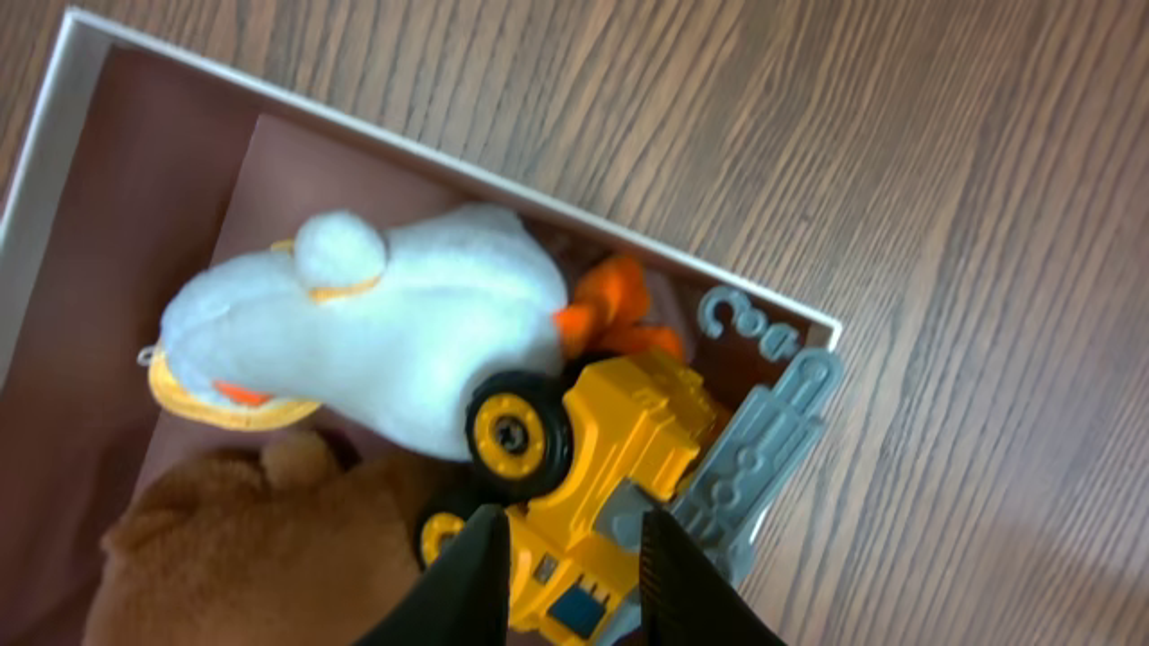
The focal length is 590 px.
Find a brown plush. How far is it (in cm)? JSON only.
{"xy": [257, 548], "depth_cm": 17.0}
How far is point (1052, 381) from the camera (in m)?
0.26
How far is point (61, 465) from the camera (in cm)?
16.8
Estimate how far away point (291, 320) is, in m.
0.16
